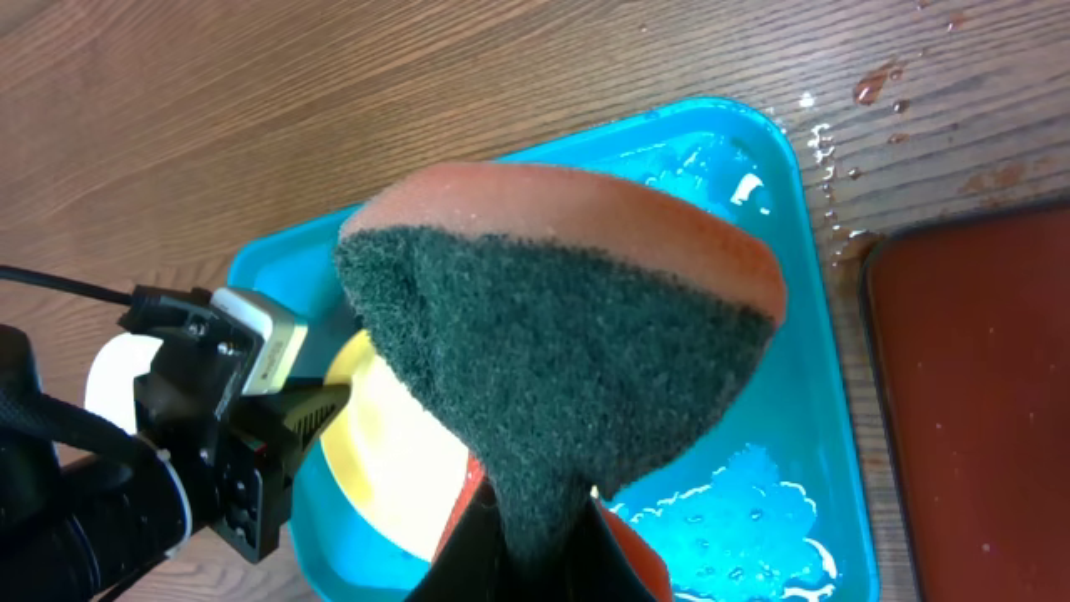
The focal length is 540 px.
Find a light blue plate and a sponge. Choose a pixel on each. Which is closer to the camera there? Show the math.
Light blue plate: pixel (748, 512), depth ≈ 30.5 cm
Sponge: pixel (570, 303), depth ≈ 6.4 cm
Comparison: 6.4 < 30.5
Answer: sponge
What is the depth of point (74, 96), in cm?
49.2
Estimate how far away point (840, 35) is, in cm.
25.6
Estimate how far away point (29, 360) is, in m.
0.185
